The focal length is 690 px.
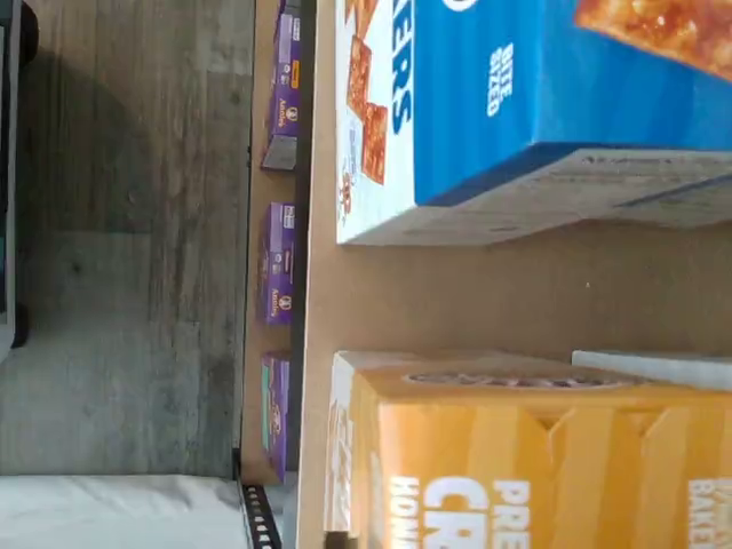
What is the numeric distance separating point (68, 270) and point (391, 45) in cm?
86.8

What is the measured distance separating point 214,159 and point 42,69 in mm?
263

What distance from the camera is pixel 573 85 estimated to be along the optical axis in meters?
0.126

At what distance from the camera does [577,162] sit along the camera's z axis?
0.473 feet

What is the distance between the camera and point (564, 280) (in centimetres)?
35.5

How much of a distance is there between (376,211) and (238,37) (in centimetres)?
89.5

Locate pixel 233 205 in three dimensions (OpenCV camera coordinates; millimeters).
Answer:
(-213, -122, 1035)

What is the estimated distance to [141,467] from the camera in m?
0.985

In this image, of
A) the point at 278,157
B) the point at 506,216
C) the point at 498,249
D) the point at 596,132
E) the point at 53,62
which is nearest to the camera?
the point at 596,132

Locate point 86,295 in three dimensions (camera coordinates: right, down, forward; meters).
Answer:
(-0.409, 0.012, 0.979)

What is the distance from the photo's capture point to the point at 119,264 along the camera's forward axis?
99.2cm

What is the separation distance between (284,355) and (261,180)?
269 mm

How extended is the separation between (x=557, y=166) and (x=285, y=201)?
33.76 inches

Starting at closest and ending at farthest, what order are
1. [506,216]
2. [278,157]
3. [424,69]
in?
[424,69]
[506,216]
[278,157]

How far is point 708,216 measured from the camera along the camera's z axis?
325 mm

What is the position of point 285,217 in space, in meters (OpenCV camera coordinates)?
(-0.102, -0.078, 0.777)

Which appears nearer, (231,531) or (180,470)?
(231,531)

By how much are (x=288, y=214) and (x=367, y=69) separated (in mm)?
528

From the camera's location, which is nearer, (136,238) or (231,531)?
(231,531)

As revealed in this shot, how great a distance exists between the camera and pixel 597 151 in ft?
0.436

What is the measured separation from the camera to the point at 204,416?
101.0 cm

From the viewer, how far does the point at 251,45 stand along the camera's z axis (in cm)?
105.2
